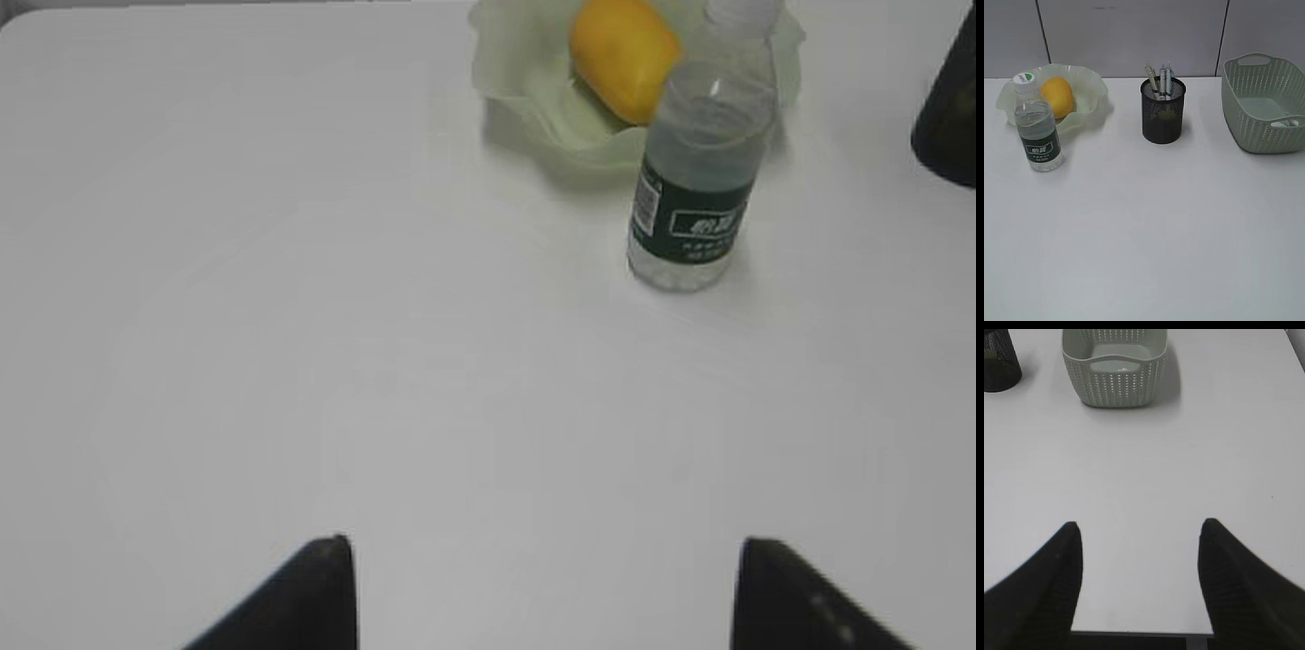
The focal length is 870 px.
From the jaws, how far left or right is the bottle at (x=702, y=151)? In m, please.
Right by 0.077 m.

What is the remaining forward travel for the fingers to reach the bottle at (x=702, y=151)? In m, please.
0.313 m.

